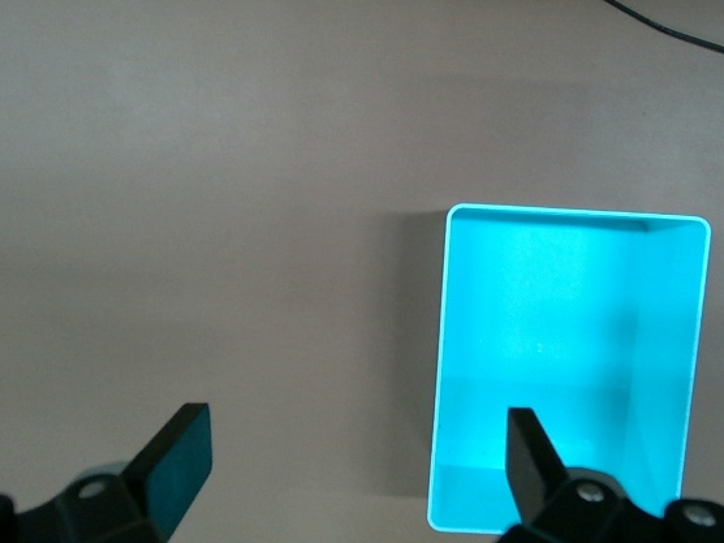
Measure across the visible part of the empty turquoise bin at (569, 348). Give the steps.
Real span ≈ 25.1 cm
Opposite edges: (437, 365), (693, 382)
Apparent span = sqrt((693 - 437)^2 + (382 - 365)^2) = 257 px
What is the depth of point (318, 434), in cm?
56.8
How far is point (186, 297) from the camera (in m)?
0.553
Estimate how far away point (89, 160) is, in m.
0.537
